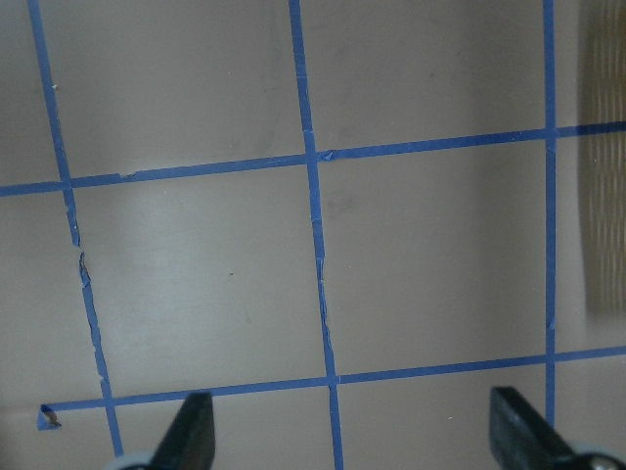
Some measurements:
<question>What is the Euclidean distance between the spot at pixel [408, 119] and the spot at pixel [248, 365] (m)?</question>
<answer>roughly 0.306m</answer>
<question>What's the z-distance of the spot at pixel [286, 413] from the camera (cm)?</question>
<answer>roughly 50.2cm</answer>
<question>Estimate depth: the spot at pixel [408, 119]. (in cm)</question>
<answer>roughly 44.4cm</answer>
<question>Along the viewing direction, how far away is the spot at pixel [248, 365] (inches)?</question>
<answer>roughly 19.3in</answer>
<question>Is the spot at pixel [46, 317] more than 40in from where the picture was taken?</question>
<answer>no</answer>
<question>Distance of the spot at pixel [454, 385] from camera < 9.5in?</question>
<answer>no</answer>
